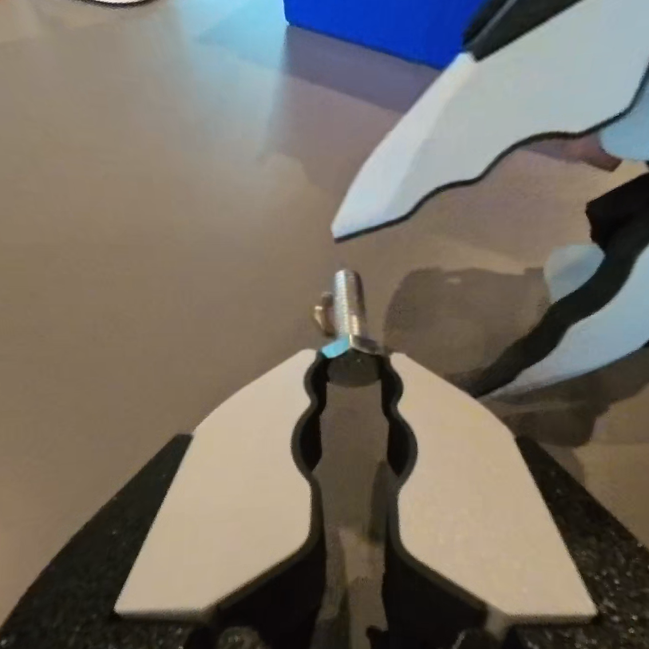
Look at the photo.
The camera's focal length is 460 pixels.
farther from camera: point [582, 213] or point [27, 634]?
point [582, 213]
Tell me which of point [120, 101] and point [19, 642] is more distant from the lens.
point [120, 101]
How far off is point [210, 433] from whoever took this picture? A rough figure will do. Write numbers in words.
four inches
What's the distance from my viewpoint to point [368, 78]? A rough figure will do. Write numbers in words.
fifteen inches
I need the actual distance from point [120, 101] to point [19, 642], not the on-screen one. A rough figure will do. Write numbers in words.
thirteen inches
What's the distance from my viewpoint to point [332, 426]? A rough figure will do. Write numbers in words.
seven inches
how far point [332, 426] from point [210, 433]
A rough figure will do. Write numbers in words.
four inches
